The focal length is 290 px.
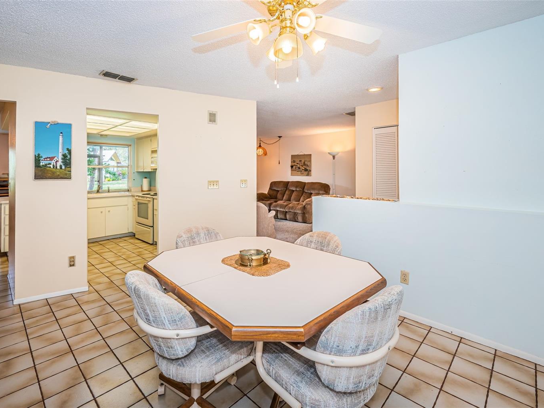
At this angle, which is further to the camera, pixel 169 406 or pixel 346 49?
pixel 346 49

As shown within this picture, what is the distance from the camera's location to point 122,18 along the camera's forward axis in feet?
6.32

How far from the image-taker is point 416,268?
251cm

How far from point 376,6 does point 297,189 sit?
613 centimetres

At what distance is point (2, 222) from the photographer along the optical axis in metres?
4.26

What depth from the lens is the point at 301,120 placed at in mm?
5715

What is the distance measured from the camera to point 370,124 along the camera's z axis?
4.32m

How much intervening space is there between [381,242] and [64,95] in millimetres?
3520

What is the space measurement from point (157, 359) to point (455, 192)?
2413mm

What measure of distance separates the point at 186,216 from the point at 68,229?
1.25m

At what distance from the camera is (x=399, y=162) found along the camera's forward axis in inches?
105

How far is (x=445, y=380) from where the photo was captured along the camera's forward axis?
5.91 feet

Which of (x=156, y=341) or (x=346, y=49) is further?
(x=346, y=49)

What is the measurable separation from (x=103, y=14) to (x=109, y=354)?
7.60 ft

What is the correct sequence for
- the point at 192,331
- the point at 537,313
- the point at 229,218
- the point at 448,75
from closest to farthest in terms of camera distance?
the point at 192,331
the point at 537,313
the point at 448,75
the point at 229,218

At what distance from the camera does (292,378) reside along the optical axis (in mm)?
1203

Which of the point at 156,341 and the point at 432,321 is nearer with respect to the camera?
the point at 156,341

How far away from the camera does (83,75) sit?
300 centimetres

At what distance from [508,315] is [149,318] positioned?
2403 mm

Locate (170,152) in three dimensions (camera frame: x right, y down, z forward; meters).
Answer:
(-1.24, -0.63, 3.51)

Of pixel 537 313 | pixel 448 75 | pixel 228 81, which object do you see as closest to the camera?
pixel 537 313

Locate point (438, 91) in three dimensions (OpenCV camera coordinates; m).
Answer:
(1.38, -0.93, 2.38)

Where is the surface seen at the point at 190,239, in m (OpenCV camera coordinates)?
(-0.70, 0.31, 2.48)
